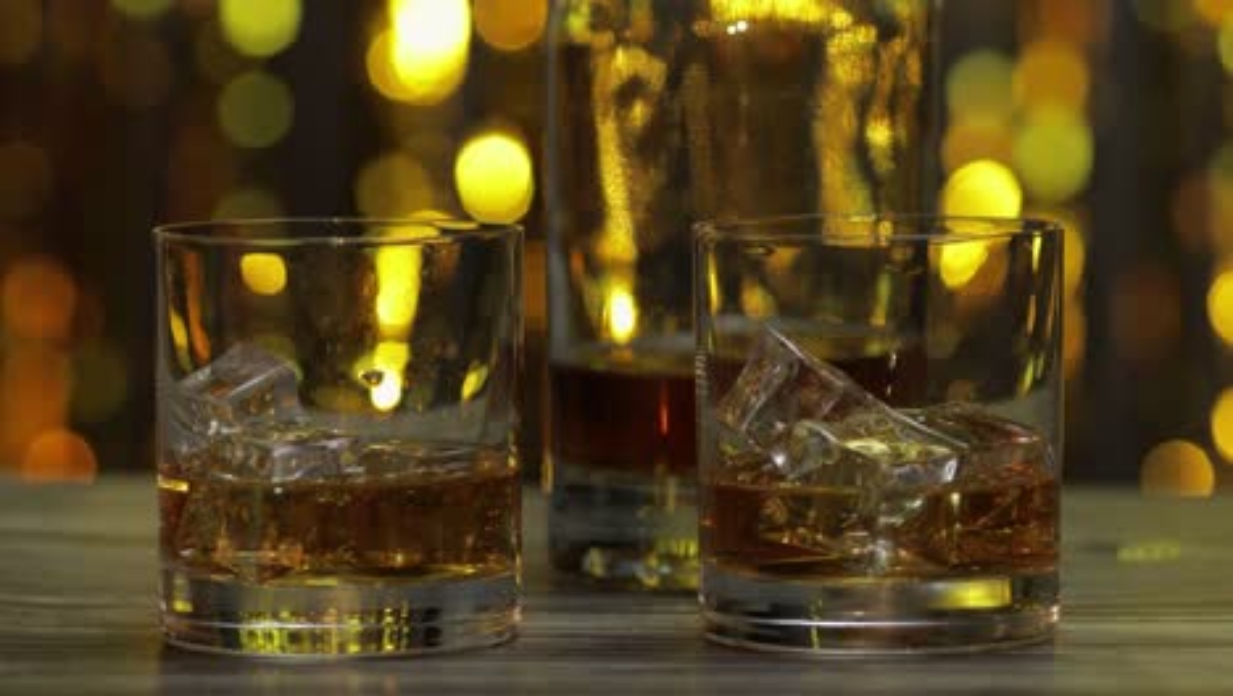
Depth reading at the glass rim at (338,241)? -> Close to 105.7 centimeters.
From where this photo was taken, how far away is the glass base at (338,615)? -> Close to 105.3 centimeters.
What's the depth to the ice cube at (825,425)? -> Approximately 105.7 centimeters.
